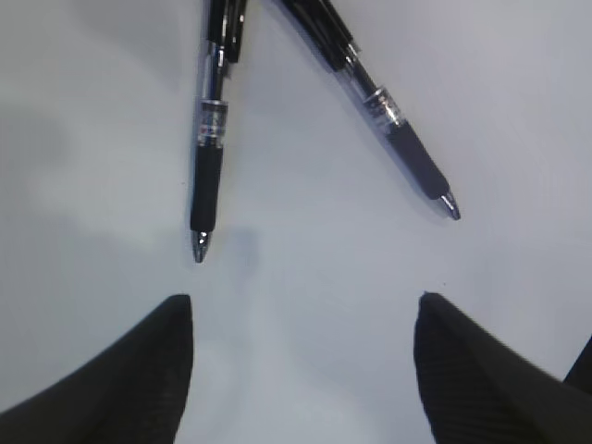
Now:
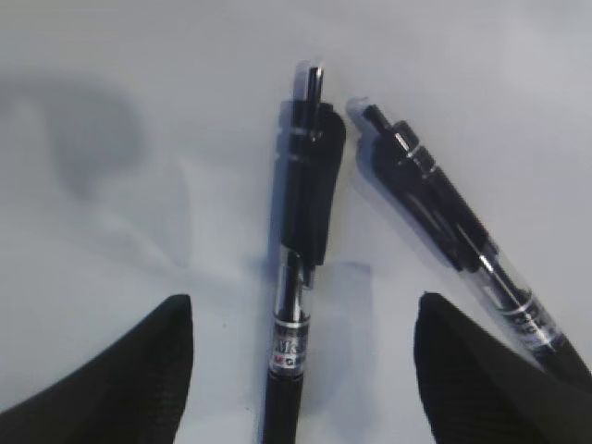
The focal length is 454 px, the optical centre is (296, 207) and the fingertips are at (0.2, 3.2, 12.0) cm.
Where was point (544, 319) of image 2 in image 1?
[391, 104]
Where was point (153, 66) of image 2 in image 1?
out of view
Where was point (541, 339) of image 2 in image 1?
[390, 117]
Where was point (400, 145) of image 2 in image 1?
out of view
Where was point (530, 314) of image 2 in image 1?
[382, 97]
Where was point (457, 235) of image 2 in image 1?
[331, 39]
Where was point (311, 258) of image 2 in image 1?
[229, 54]
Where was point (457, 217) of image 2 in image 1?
[329, 23]
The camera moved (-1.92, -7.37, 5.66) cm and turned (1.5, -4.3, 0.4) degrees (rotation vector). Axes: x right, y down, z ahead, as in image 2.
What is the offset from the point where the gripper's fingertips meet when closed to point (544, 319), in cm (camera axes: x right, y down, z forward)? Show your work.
Match in image 1: (391, 104)
Lens distortion: small
Without the rotation = (391, 104) rotated by (-1.5, 4.3, -0.4) degrees = (426, 114)
Parallax in y = 114 - 319 = -205 px
Pixels from centre = 114 - 207 = -93 px
Depth = (focal length · move down - pixels from centre · move ahead) / parallax = (454 · (-7.37) - (-93) · 5.66) / (-205) = (-3345.98 - (-526.38)) / (-205) = -2819.6 / (-205) = 13.8 cm
Right of the camera = (x - centre x) · depth / focal length = (544 - 296) · 13.8 / 454 = 7.5 cm
Down from the camera = (y - centre y) · depth / focal length = (319 - 207) · 13.8 / 454 = 3.4 cm
Offset = (right, down, depth) - fingertips = (7.5, 3.4, 13.8) - (0.2, 3.2, 12.0) = (7.3, 0.2, 1.8) cm
Between the fingers? no
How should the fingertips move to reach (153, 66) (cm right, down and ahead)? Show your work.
Match in image 1: out of view, so can't triangulate
Estimated depth ≈ 12.8 cm
Right of the camera = (x - centre x) · depth / focal length = (153 - 296) · 12.8 / 454 = -4.0 cm
Down from the camera = (y - centre y) · depth / focal length = (66 - 207) · 12.8 / 454 = -4.0 cm
Offset = (right, down, depth) - fingertips = (-4.0, -4.0, 12.8) - (0.2, 3.2, 12.0) = (-4.2, -7.2, 0.8) cm
Between the fingers? no
